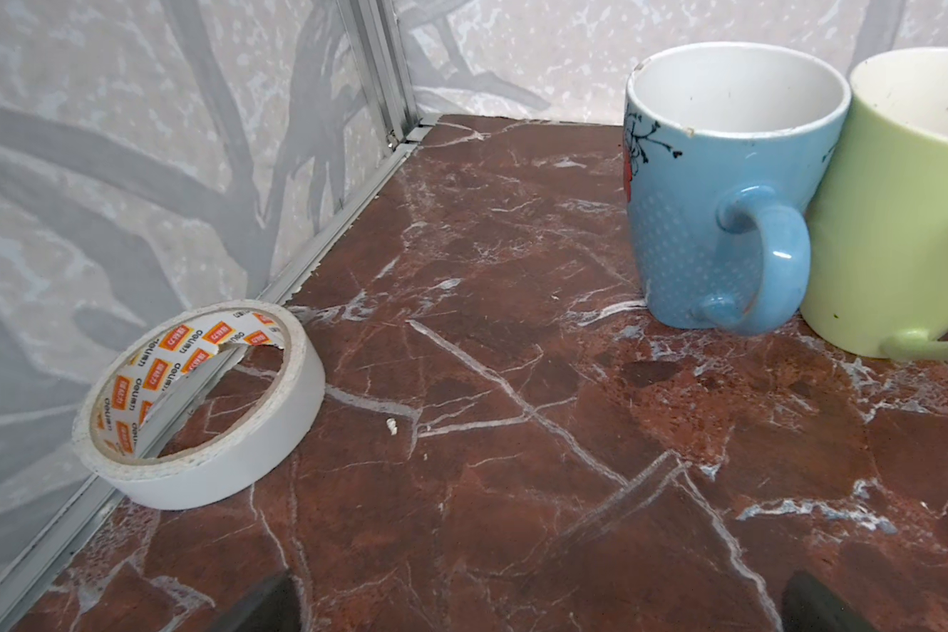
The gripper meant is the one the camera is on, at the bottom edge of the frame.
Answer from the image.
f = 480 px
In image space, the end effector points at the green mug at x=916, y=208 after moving up.
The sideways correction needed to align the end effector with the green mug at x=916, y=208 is 5.1 in right.
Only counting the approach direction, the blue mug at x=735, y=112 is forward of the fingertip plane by 6.9 in.
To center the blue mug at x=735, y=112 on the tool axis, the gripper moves 3.5 in right and 2.9 in up.
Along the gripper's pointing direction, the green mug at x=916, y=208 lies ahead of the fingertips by 4.1 in.
